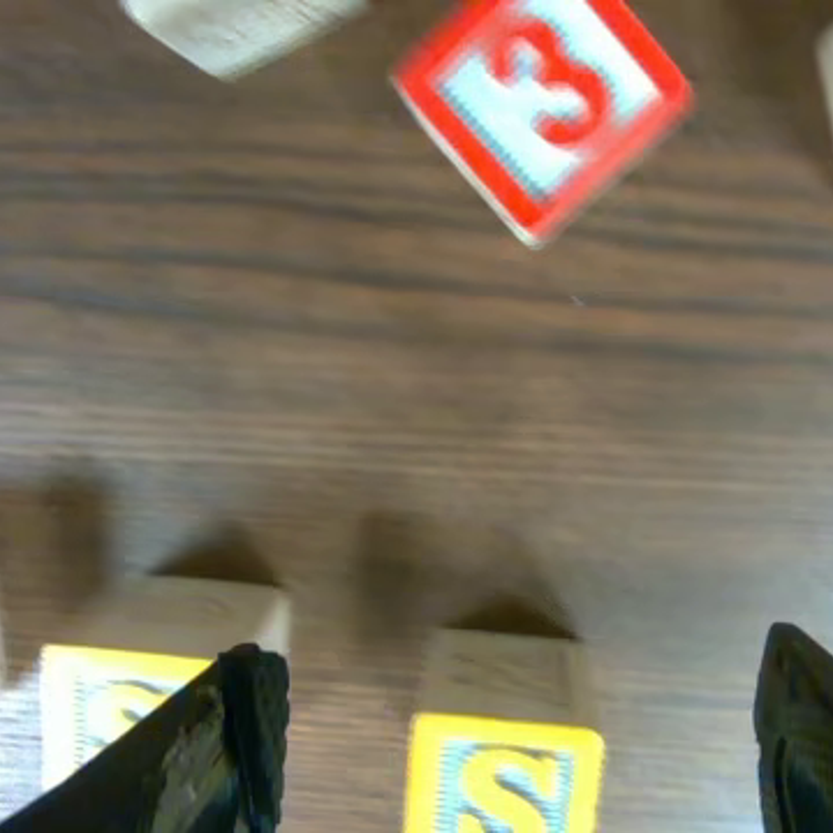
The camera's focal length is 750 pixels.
Input: Say whether the yellow-faced cube at (507, 741) is less than 0.06 m from the pincer tips.
Output: Yes
